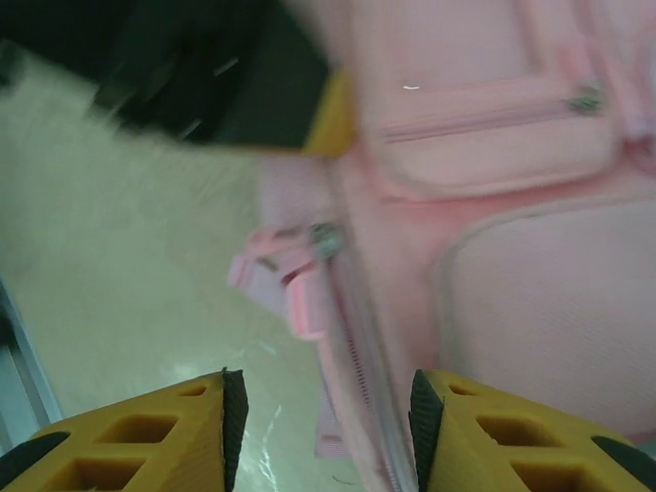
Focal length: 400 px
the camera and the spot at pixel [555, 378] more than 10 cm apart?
Yes.

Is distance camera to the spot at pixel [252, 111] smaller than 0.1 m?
No.

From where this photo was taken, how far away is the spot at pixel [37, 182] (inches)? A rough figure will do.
Close to 14 in.

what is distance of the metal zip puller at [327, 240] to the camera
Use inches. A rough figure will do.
It's roughly 8 in from the lens.

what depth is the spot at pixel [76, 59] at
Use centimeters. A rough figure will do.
11 cm, roughly.

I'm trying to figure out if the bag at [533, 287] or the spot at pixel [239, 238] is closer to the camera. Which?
I'd say the bag at [533, 287].

